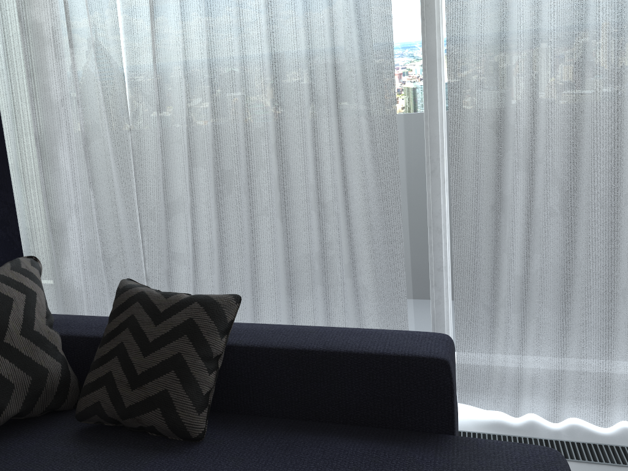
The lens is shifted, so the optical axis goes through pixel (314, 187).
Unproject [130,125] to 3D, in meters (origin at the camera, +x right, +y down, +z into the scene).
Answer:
(-0.76, -0.26, 2.26)

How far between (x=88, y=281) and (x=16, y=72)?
3.21 feet

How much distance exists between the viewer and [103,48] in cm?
225

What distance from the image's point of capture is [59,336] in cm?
163

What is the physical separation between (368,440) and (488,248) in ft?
2.67

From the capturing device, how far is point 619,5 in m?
1.68

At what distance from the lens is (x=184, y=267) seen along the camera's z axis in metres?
2.31

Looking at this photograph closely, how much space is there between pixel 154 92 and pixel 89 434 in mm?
1332

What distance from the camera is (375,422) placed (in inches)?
57.2

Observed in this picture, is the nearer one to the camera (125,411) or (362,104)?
(125,411)

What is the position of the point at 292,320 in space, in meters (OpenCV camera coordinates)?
(-0.09, 0.53, 2.15)

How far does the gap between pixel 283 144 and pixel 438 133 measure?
58cm

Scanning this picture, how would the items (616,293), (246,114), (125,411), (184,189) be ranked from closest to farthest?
(125,411), (616,293), (246,114), (184,189)

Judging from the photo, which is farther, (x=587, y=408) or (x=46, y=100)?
(x=46, y=100)

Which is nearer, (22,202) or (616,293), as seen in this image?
(616,293)

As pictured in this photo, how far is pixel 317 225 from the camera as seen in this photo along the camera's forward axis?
209 cm

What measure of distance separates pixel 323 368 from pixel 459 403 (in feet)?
2.90

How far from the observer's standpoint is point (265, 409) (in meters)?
1.53

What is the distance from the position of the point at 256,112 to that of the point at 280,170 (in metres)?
0.26

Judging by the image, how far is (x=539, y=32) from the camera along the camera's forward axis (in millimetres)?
1751

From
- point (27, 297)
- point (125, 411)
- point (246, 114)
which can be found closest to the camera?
point (125, 411)

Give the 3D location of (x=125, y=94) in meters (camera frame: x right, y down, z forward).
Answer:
(-0.78, -0.38, 2.24)

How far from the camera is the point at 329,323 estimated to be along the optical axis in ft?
6.99
